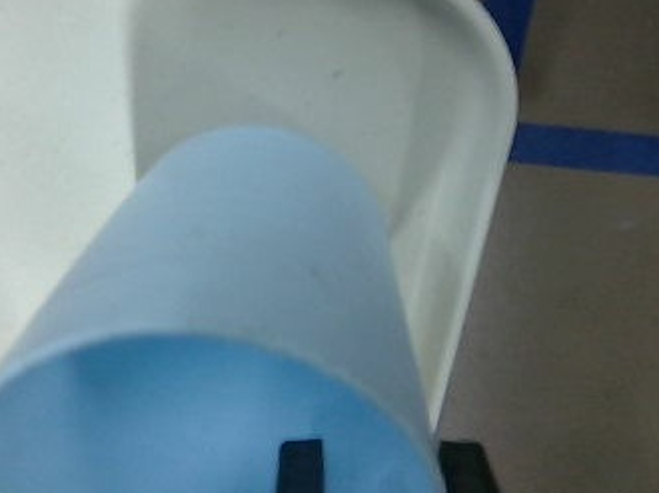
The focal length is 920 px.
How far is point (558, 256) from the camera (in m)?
0.22
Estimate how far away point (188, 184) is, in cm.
17.0
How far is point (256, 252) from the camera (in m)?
0.14
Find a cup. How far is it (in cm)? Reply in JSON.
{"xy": [226, 324], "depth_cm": 12.3}
